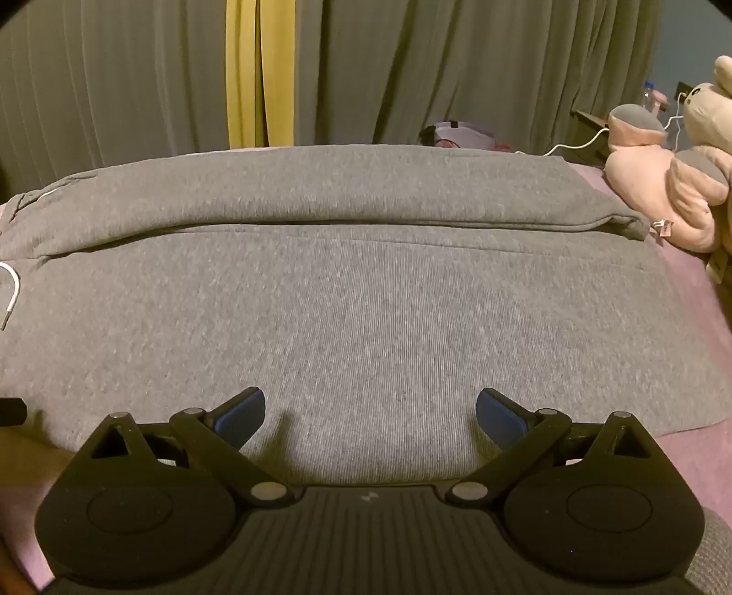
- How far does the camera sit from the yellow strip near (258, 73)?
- roughly 0.874 m
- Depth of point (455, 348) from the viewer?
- roughly 0.209 m
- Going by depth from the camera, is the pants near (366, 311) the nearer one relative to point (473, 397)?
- nope
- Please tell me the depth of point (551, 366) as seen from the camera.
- roughly 0.202 m
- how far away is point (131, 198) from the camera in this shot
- roughly 0.291 m
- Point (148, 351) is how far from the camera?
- roughly 0.191 m
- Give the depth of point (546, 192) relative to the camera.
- roughly 0.342 m
